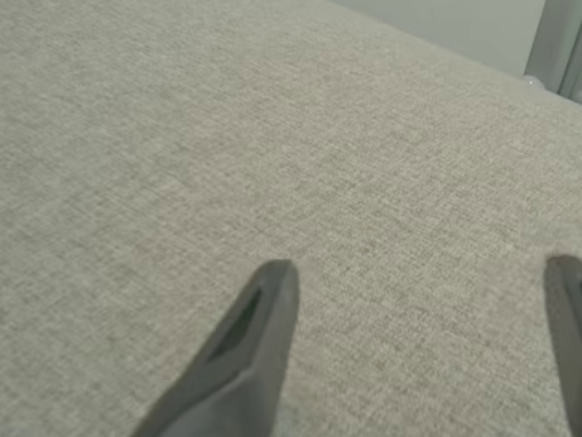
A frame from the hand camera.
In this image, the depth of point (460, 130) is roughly 21.4 cm.
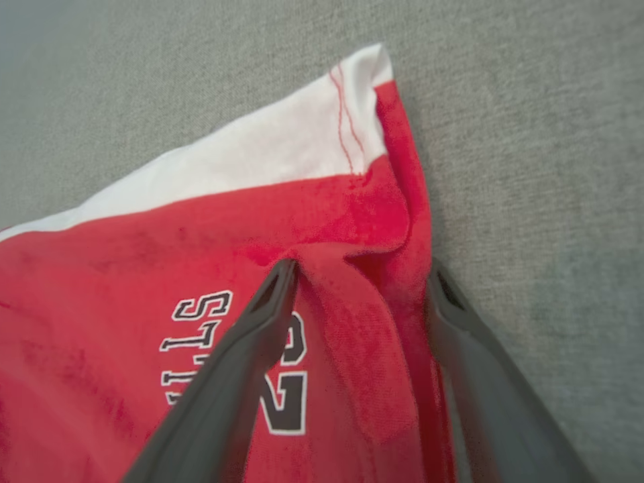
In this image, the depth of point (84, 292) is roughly 14.9 cm.
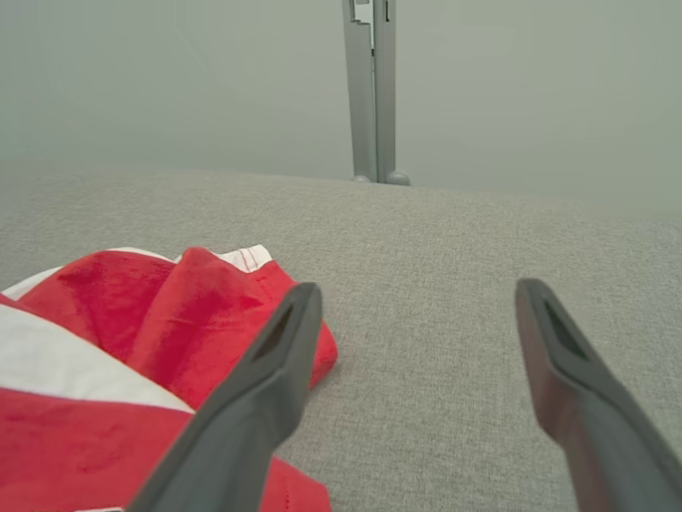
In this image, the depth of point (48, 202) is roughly 45.0 cm.
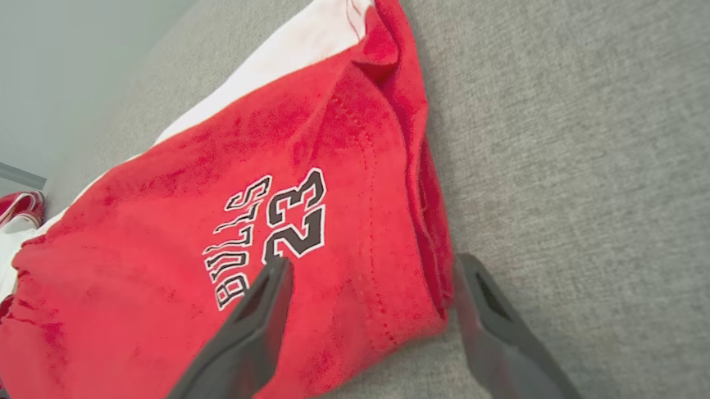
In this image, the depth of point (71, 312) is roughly 20.7 cm.
